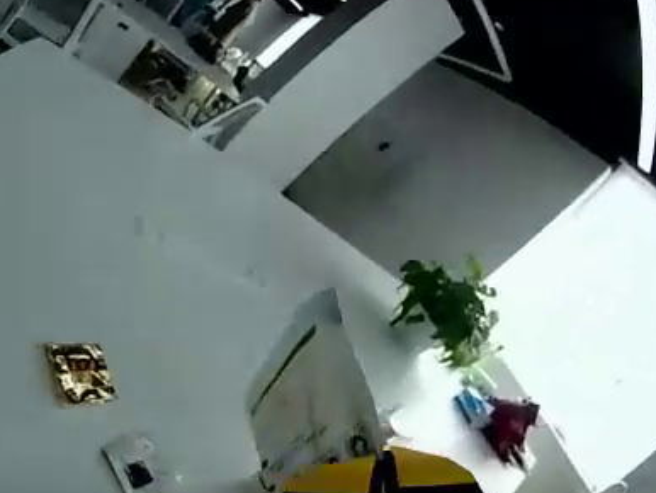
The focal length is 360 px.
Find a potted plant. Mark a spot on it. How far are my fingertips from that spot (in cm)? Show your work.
Where the fingertips would meet: pixel (351, 425), depth ≈ 12.4 cm
Potted plant: pixel (441, 300), depth ≈ 107.3 cm
Ahead = object depth − fingertip depth = 107.3 − 12.4 = 94.9 cm
Right of the fingertips ≈ 25.1 cm
Down from the fingertips ≈ -1.1 cm
Straight-line distance = √(ahead² + right² + down²) = √(94.9² + 25.1² + (-1.1)²) = 98.2 cm
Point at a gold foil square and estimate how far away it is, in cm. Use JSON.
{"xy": [82, 373], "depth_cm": 25.5}
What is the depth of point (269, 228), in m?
0.922
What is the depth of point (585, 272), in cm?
223.1
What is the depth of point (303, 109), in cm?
267.0
